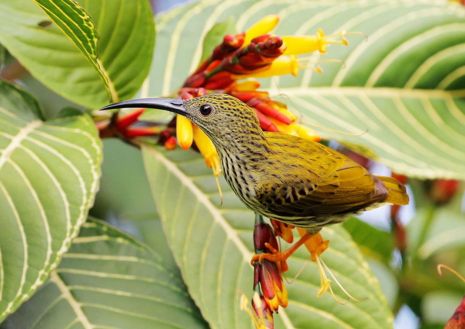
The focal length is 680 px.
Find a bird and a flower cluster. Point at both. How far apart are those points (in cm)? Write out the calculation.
Bird: pixel (280, 167), depth ≈ 34.0 cm
Flower cluster: pixel (251, 65), depth ≈ 33.0 cm
Gap in the image plane ≈ 5.1 cm
Depth gap = 34.0 - 33.0 = 1.0 cm
Straight-line distance = sqrt(gap in the image plane^2 + depth gap^2) = sqrt(5.1^2 + 1.0^2) = 5.2 cm
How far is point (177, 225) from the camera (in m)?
0.386
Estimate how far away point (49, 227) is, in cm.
33.0
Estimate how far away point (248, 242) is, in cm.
38.0
